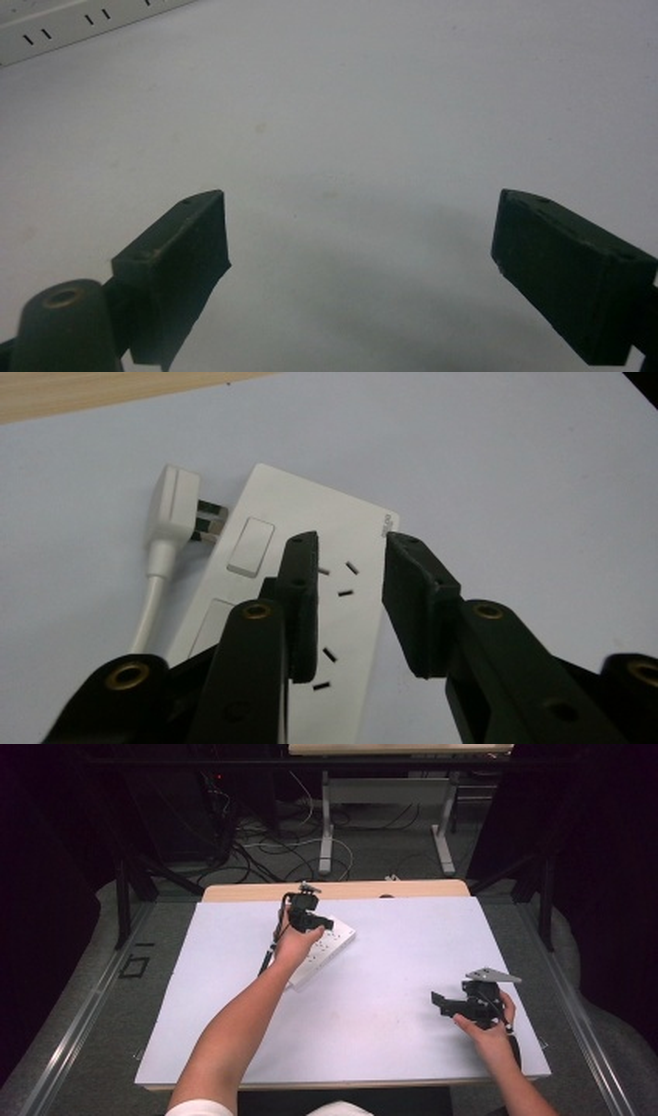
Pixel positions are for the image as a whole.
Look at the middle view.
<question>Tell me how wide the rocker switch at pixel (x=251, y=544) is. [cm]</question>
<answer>1.4 cm</answer>
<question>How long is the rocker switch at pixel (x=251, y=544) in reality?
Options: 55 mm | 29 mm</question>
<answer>29 mm</answer>
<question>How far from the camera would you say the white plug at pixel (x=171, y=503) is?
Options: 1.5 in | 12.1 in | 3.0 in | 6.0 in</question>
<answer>6.0 in</answer>
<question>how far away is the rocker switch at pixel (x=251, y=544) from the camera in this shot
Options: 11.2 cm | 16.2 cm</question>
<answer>16.2 cm</answer>
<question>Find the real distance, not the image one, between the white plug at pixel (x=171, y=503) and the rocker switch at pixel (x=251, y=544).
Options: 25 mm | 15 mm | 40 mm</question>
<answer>40 mm</answer>
